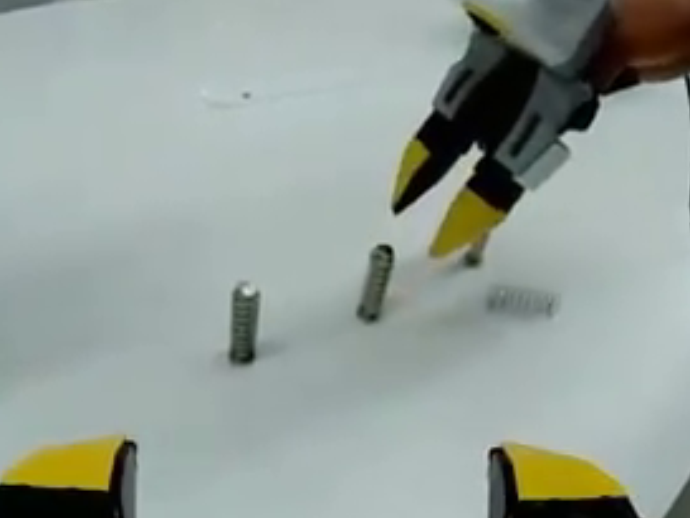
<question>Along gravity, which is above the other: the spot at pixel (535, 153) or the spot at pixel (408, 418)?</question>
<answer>The spot at pixel (535, 153)</answer>
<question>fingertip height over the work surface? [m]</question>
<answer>0.147 m</answer>
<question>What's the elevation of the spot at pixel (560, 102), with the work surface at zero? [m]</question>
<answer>0.172 m</answer>
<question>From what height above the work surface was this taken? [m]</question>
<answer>0.260 m</answer>
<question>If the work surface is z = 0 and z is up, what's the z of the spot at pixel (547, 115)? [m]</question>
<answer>0.164 m</answer>
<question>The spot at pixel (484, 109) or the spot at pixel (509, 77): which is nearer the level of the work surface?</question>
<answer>The spot at pixel (484, 109)</answer>
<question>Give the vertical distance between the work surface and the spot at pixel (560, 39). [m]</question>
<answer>0.208 m</answer>
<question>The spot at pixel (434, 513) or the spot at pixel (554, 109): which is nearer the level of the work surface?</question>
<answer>The spot at pixel (434, 513)</answer>
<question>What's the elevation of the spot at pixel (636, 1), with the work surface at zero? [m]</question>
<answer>0.235 m</answer>
